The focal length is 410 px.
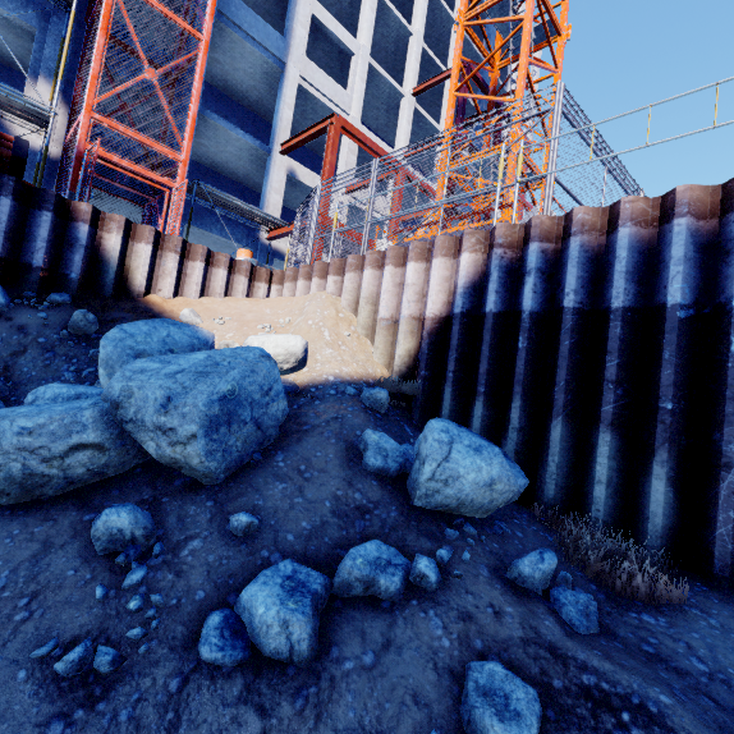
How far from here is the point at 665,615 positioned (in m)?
3.02

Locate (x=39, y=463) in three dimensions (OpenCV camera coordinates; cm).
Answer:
(-253, 74, 318)

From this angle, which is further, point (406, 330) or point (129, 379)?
point (406, 330)

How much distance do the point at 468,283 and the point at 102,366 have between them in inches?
188

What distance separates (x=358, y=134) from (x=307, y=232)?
8.14 meters

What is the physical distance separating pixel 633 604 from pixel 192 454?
3.63 m

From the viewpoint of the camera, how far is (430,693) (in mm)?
2220

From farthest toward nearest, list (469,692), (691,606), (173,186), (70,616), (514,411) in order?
(173,186) > (514,411) > (691,606) > (70,616) > (469,692)

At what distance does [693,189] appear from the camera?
410cm

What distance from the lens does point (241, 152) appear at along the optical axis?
60.9ft

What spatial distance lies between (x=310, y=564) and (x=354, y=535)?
0.45 m

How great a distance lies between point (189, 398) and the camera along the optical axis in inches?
132

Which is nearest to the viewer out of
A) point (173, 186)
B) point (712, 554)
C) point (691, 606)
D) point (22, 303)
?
point (691, 606)

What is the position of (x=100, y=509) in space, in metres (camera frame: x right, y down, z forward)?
(-2.06, 1.10, 3.19)

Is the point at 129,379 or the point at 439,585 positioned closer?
the point at 439,585

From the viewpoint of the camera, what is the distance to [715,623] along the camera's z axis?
3003 mm

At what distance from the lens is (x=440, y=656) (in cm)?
239

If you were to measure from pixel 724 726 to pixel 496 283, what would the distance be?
449cm

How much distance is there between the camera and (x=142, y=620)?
96.4 inches

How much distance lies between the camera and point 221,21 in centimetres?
1654

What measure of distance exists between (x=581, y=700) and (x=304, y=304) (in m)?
6.83

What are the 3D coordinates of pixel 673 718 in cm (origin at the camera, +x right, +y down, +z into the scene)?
(152, 175, 203)

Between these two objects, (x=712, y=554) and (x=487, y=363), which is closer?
(x=712, y=554)
